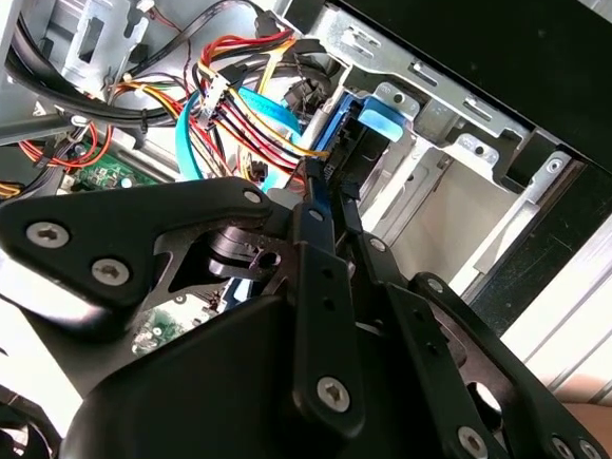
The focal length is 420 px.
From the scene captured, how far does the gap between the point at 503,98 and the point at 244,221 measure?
0.093 m

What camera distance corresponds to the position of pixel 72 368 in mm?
64

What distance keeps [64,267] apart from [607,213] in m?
0.161

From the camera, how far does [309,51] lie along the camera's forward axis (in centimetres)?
23.4

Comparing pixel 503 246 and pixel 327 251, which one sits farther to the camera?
pixel 503 246

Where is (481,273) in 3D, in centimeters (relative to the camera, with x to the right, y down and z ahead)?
(6.7, 1.7, 16.0)

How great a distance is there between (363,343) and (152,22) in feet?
0.942

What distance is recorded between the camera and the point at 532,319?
1.156 ft

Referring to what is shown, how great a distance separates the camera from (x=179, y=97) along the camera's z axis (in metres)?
0.291

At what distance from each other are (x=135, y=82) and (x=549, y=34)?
22.8 centimetres

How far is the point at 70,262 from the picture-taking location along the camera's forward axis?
0.066m

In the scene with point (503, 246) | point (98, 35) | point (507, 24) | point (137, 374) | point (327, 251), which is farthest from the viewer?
point (98, 35)

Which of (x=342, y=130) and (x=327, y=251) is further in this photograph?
(x=342, y=130)

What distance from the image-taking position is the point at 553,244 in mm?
148

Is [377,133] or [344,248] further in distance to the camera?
[377,133]

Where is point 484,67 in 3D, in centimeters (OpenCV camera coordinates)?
(5.6, -5.1, 13.0)

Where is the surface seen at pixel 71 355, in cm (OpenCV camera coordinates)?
(-3.7, 2.0, 6.5)

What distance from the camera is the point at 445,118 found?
15.8 cm

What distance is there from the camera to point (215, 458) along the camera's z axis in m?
0.056

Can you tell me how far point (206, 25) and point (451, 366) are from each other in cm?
27.7

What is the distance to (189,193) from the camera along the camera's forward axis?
3.81 inches

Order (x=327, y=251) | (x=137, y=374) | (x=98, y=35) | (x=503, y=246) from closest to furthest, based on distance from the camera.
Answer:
(x=137, y=374) → (x=327, y=251) → (x=503, y=246) → (x=98, y=35)

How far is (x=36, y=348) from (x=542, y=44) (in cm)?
15.2
